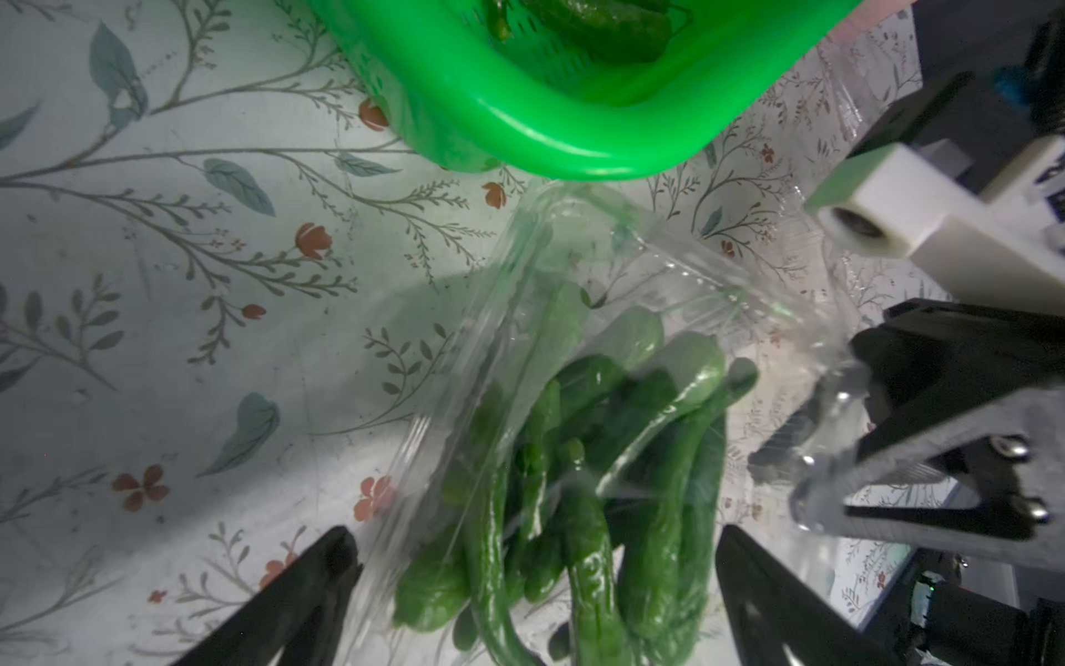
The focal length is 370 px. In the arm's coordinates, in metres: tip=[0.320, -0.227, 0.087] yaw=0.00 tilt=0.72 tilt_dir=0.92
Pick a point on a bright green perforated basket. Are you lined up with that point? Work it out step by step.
Bright green perforated basket: at (576, 156)
Where the gripper would land if lowered straight down: (452, 473)
Error right in the image ≈ -0.003 m
Error up in the image ≈ 0.082 m
Image right, in the arm's axes = (cos(yaw), sin(yaw)) = (cos(0.00), sin(0.00)) = (1.000, 0.000)
Image up, in the arm's axes = (-sin(yaw), cos(yaw)) = (0.000, 1.000)
Move = error right * image right + error up * image up = -0.003 * (1.000, 0.000) + 0.082 * (0.000, 1.000) = (-0.003, 0.082) m
Goal = tip + move = (0.320, -0.227) + (-0.003, 0.082) = (0.317, -0.145) m
Length of the move = sqrt((-0.003)^2 + 0.082^2) = 0.082 m
Lined up (within 0.02 m)? 0.082 >= 0.02, so no
